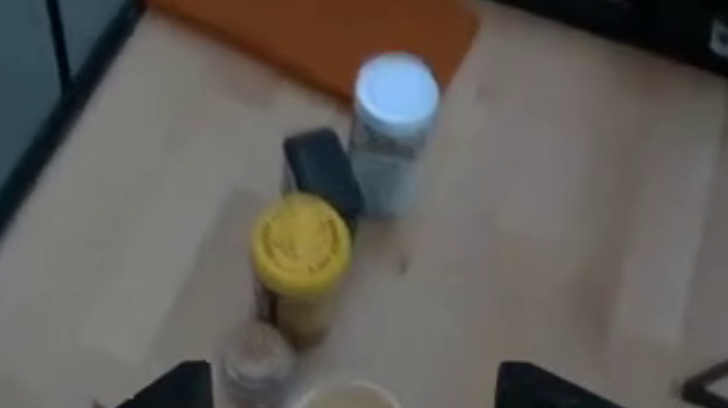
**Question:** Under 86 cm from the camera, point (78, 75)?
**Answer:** Yes.

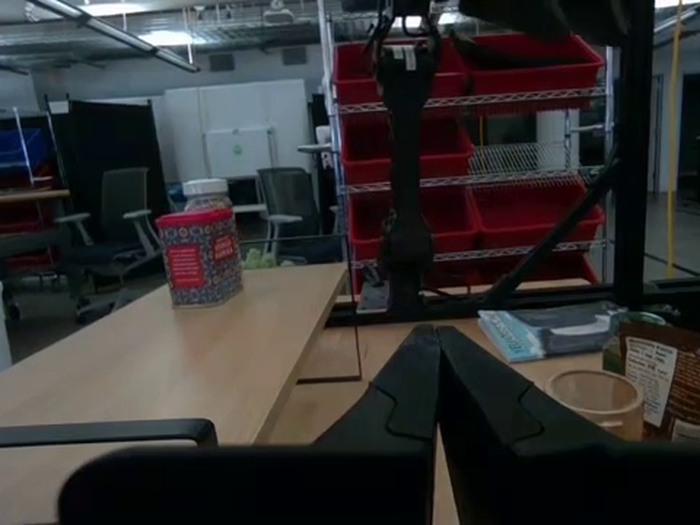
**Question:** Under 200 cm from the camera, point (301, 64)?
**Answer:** No.

